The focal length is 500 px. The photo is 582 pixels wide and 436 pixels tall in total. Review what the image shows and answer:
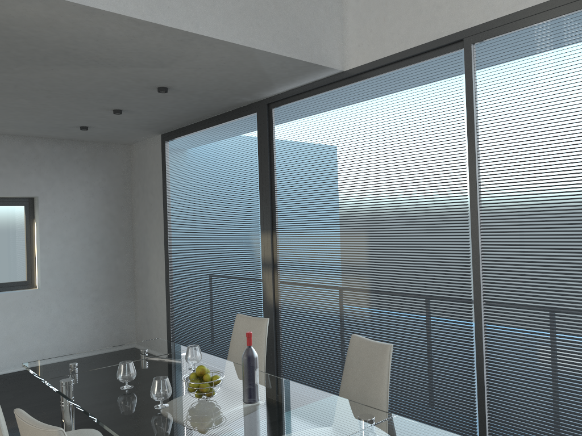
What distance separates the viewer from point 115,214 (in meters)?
6.56

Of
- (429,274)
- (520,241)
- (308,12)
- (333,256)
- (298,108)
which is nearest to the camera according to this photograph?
(520,241)

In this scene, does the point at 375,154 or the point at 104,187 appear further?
the point at 104,187

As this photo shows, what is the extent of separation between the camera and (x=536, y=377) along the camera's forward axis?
9.00 ft

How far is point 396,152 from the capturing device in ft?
11.3

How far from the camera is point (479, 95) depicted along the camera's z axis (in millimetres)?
2963

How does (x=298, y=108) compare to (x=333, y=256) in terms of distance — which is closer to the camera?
(x=333, y=256)

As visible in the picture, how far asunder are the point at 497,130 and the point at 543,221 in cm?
58

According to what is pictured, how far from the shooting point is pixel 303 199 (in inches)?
165

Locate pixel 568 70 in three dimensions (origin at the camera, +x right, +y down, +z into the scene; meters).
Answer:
(1.42, -0.76, 2.59)

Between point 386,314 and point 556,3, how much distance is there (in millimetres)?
2128

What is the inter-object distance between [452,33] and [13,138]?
16.4 feet

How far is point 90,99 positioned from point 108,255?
2694mm

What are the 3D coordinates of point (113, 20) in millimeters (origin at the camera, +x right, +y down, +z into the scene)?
(-960, -1070, 2724)

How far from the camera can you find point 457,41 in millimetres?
3079

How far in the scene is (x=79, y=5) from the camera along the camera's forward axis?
2533mm

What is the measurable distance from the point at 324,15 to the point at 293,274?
205cm

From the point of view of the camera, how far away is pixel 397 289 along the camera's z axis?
3439mm

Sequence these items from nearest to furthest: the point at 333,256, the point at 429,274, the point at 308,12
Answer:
1. the point at 429,274
2. the point at 308,12
3. the point at 333,256

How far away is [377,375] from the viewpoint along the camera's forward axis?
96.5 inches

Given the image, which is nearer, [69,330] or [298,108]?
[298,108]

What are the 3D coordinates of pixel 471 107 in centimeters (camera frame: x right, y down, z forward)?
(108, -66, 300)

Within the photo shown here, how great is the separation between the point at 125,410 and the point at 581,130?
2605 mm
